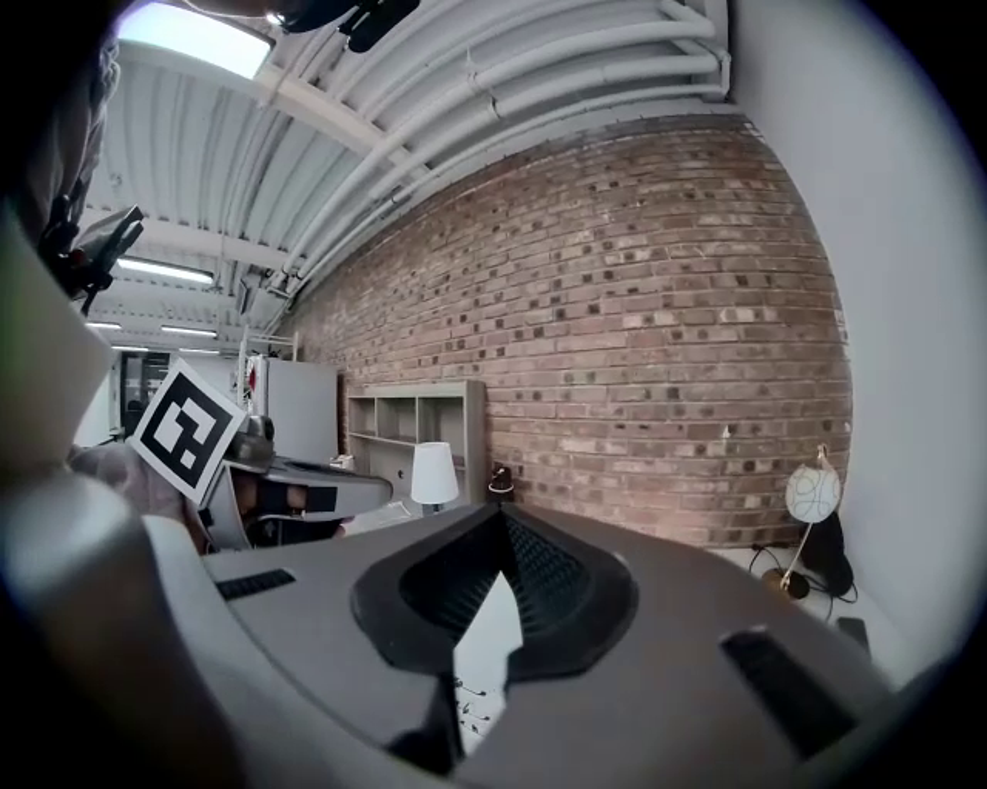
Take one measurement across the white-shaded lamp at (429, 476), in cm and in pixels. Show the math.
Actual size ≈ 13.5 cm
Edge pixels: (412, 476), (455, 476)
Size in the image = 455 - 412 = 43 px
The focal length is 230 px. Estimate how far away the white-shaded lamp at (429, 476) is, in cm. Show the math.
Depth = focal length · actual size / size in the image = 230 · 13.5 / 43 = 72.2 cm
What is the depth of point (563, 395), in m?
0.79
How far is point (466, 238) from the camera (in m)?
1.00
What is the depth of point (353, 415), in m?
1.21
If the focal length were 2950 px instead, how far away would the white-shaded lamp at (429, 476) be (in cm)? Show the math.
Depth = focal length · actual size / size in the image = 2950 · 13.5 / 43 = 926.2 cm
